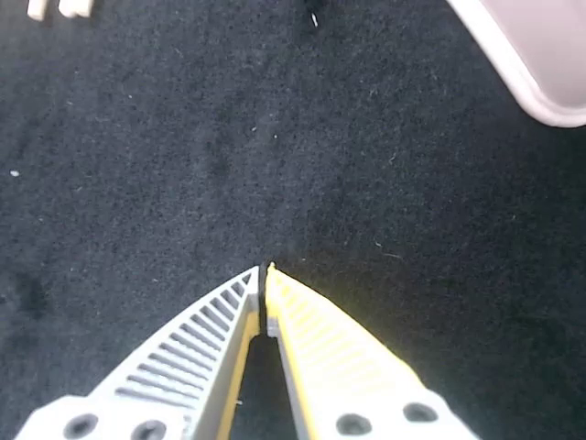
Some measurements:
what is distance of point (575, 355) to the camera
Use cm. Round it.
That's 14 cm.
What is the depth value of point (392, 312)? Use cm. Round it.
Close to 14 cm.
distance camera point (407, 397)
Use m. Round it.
About 0.07 m from the camera.
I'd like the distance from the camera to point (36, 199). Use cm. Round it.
Depth: 14 cm.
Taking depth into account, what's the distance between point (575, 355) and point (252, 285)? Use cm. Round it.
11 cm
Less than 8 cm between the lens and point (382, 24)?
no
